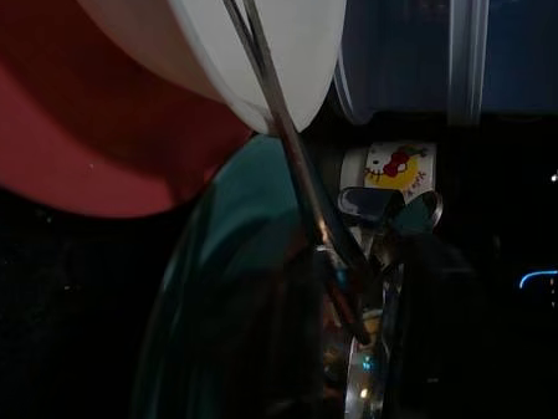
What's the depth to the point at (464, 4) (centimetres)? approximately 31.9 centimetres
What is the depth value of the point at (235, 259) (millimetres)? approximately 185 millimetres
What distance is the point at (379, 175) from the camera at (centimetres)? approximately 47.4 centimetres
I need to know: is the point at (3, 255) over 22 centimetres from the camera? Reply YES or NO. NO
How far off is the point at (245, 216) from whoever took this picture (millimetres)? approximately 196 millimetres
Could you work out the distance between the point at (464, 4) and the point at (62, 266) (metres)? approximately 0.298 metres
